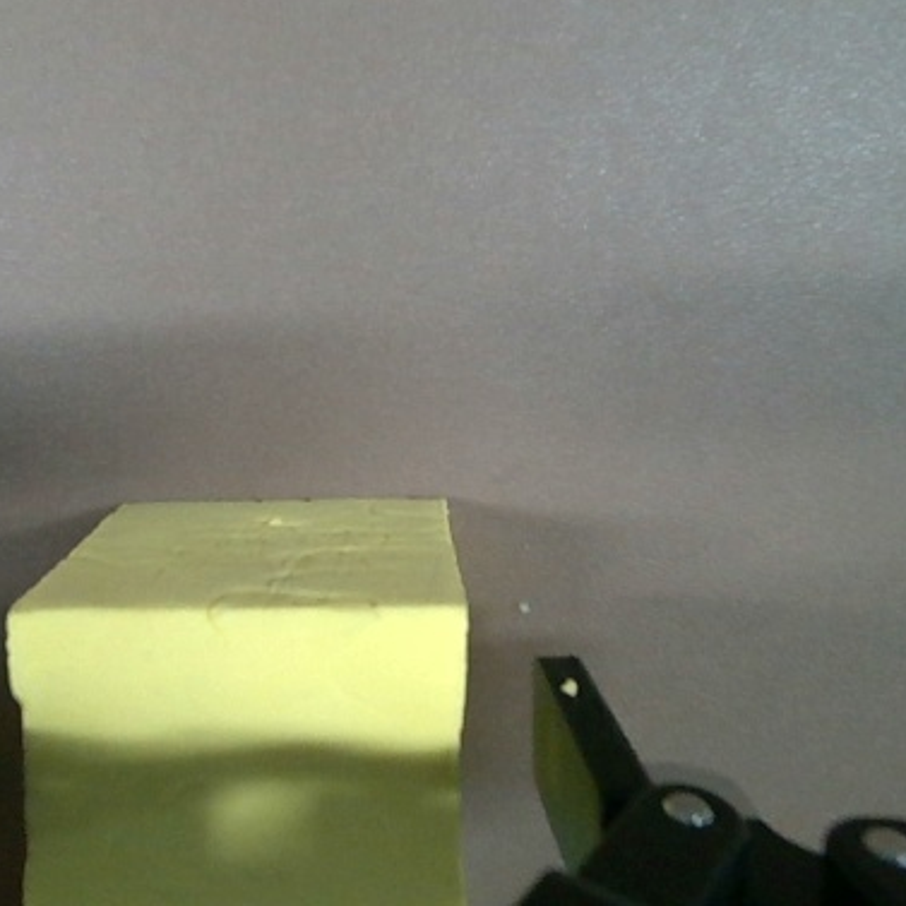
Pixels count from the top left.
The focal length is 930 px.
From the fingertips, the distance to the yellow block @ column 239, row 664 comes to 5 cm.
